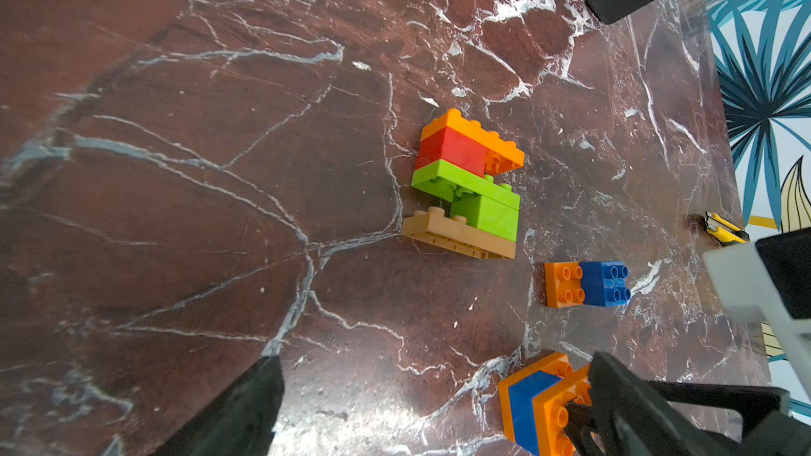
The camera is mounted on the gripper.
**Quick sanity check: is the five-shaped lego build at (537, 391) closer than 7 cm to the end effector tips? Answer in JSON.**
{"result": false}

